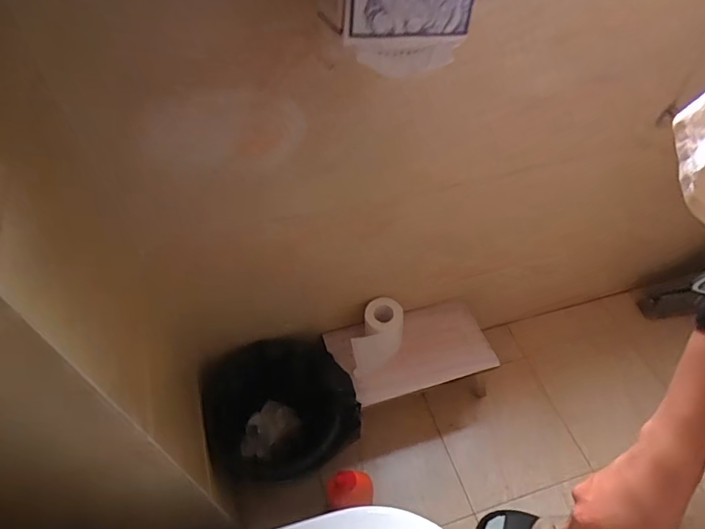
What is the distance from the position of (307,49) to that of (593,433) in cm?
116.4

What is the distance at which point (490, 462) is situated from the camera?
3.633ft

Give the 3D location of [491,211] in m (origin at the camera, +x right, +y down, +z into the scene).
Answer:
(0.274, -0.104, 0.915)

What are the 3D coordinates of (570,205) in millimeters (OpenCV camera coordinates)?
(454, -124, 972)

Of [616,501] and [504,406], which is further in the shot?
[504,406]

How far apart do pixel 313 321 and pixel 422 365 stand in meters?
0.26

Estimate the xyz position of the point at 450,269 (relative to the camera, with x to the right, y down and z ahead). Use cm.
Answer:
(21.8, 1.2, 103.2)

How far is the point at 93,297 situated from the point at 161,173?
23.0 centimetres

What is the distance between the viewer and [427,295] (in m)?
1.09

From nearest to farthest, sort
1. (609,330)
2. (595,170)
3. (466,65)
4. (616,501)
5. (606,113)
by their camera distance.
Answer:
(616,501) < (466,65) < (606,113) < (595,170) < (609,330)

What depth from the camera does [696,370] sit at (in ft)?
1.11

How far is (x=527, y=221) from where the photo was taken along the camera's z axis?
97.2cm

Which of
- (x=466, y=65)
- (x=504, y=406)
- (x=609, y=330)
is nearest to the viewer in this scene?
(x=466, y=65)

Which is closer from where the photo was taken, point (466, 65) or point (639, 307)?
point (466, 65)

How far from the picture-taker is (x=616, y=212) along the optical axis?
1.05 m

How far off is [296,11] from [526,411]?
1.09 m

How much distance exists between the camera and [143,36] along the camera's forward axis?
49.8 centimetres

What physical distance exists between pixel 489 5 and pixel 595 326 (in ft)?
3.60

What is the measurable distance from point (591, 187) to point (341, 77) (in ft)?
2.04

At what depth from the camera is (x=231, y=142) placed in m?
0.66

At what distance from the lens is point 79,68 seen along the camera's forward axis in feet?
1.68

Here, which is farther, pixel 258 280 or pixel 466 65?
pixel 258 280

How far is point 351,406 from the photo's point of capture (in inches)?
35.71
